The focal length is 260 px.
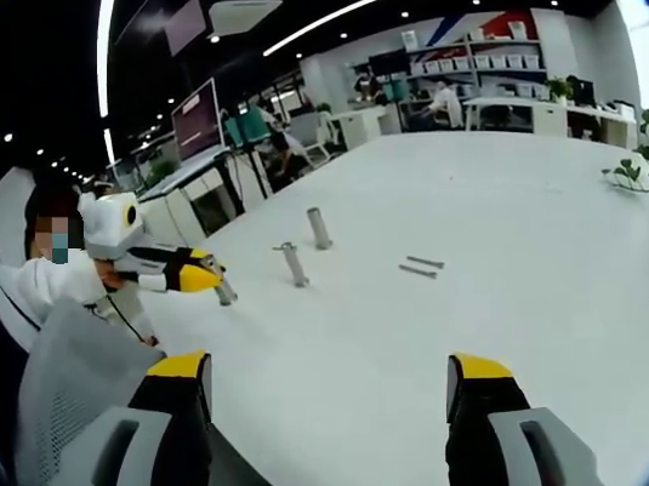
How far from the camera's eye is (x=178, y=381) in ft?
0.34

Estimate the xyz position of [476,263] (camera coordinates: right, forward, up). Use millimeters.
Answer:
(184, 273, -25)

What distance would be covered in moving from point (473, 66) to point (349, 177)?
4796mm

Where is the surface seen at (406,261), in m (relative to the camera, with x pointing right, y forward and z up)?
(0.106, 0.320, -0.023)

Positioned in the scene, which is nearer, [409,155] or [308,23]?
[409,155]

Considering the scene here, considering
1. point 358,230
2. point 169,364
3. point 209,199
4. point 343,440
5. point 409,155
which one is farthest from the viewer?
point 209,199

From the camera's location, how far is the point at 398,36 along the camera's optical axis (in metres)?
3.92

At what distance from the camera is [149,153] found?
4038 mm

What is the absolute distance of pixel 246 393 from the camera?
0.21 metres

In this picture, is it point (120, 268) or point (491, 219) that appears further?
point (491, 219)

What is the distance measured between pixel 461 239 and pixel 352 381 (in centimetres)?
24.0

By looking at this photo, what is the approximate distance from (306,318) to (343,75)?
237.05 inches

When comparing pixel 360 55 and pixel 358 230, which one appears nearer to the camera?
pixel 358 230

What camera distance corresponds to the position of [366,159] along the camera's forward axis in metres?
0.81

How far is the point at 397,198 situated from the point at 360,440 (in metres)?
0.43

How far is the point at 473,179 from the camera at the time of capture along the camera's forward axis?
47.0cm

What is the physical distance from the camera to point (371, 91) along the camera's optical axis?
156.64 inches

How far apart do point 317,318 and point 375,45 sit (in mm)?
6047

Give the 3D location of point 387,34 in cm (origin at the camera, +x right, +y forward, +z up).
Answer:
(137.5, 402.4, 442.6)

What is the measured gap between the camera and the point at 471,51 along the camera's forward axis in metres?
3.14

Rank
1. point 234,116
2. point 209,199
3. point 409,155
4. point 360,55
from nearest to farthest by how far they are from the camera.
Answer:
point 409,155
point 234,116
point 209,199
point 360,55

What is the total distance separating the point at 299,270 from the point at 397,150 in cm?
66.7

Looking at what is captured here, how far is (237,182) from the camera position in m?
2.14
